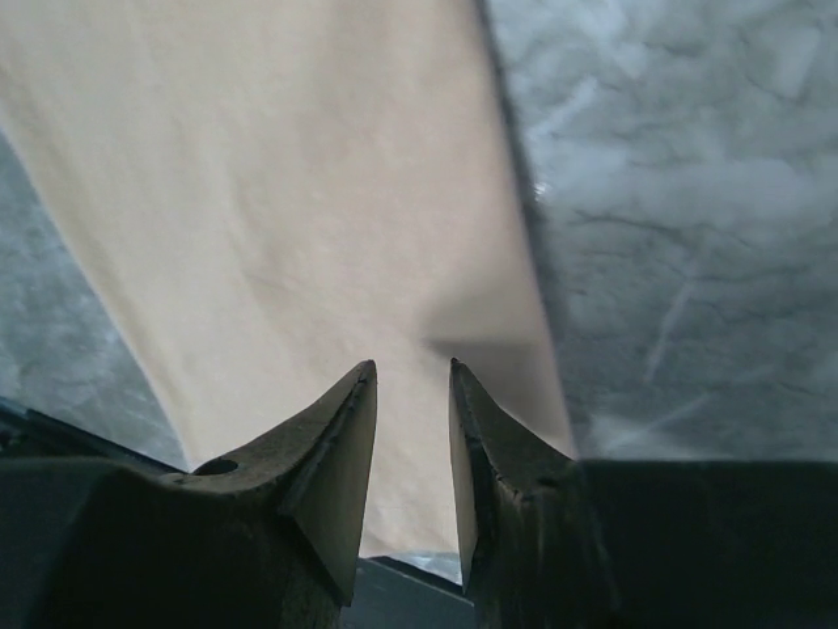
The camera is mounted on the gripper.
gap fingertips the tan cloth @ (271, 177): 7.9 centimeters
